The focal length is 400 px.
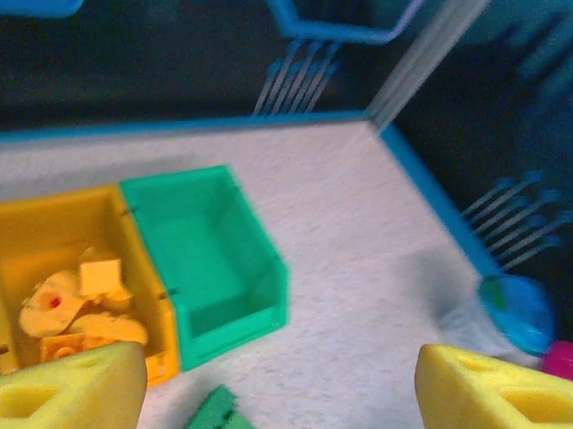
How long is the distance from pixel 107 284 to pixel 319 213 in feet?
1.01

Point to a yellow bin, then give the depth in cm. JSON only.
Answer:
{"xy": [7, 242], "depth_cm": 34.4}

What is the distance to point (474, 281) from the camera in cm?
61.9

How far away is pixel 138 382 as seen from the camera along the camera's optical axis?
8.8 cm

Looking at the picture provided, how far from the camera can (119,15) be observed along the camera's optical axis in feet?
1.36

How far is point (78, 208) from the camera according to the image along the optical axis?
0.36 meters

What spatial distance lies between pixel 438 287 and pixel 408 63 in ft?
1.30

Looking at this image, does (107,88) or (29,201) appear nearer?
(29,201)

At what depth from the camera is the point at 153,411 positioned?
1.134 ft

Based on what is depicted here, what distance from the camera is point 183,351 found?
338mm

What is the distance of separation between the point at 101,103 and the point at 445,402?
1.712 feet

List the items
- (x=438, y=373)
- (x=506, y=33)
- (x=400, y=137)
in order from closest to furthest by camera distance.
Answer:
1. (x=438, y=373)
2. (x=506, y=33)
3. (x=400, y=137)

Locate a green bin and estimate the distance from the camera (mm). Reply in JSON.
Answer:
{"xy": [207, 250], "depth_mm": 457}

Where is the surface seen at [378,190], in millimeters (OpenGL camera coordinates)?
(148, 39, -654)

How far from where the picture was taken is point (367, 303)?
0.51 metres

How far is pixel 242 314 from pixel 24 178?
28.0cm

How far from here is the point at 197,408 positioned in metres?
0.36

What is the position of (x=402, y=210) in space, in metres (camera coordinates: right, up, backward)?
(0.185, 0.006, -0.647)

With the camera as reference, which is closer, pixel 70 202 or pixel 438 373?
pixel 438 373
